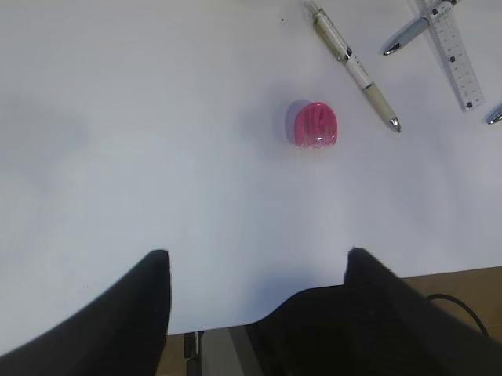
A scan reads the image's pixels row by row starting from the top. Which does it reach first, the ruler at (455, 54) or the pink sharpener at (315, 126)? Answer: The ruler
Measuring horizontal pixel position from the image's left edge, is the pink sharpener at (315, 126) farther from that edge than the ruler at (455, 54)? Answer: No
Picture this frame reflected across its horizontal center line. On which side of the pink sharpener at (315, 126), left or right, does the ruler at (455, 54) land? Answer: Right
